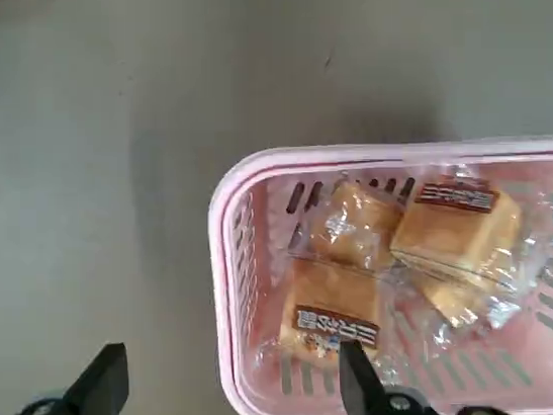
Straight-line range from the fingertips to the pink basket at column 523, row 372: 26 centimetres.
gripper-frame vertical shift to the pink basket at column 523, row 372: Down: 8 centimetres.
